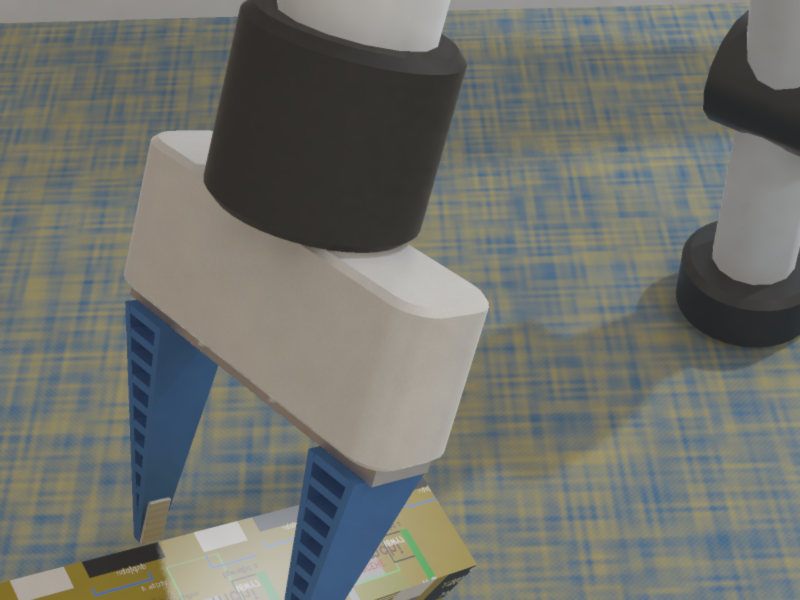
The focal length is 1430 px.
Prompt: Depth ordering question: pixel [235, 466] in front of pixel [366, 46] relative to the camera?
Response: no

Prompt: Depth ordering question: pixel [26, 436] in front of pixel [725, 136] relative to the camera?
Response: yes

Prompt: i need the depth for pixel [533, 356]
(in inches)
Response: 30.3

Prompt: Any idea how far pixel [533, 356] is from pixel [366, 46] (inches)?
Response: 16.9

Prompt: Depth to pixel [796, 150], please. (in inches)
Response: 27.1

